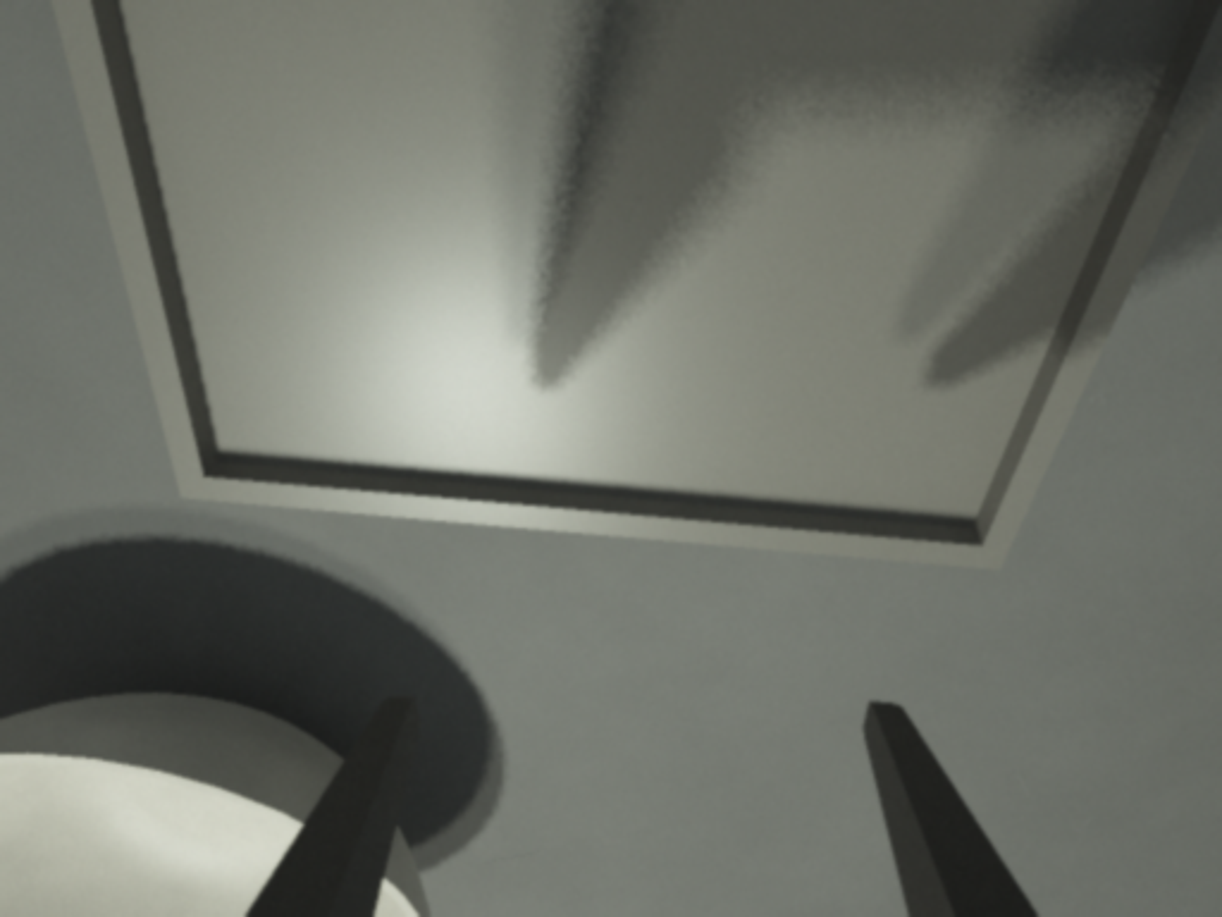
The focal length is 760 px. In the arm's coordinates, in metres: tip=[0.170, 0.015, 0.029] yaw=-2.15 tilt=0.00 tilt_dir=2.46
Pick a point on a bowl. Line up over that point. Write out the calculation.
Bowl: at (153, 825)
Spot straight below the gripper: (639, 488)
Offset right in the picture ≈ -0.176 m
Offset up in the picture ≈ -0.149 m
Picture right, in the arm's axes = (cos(yaw), sin(yaw)) = (cos(-2.15), sin(-2.15)) = (-0.547, -0.837)
Picture up, in the arm's axes = (-sin(yaw), cos(yaw)) = (0.837, -0.547)
Move = offset right × picture right + offset up × picture up = -0.176 × (-0.547, -0.837) + (-0.149) × (0.837, -0.547) = (-0.028, 0.229) m
New position = tip + move = (0.170, 0.015) + (-0.028, 0.229) = (0.142, 0.244) m
Length of the move = √((-0.028)² + 0.229²) = 0.231 m
Lined up before the move (within 0.02 m)? 0.231 ≥ 0.02, so no
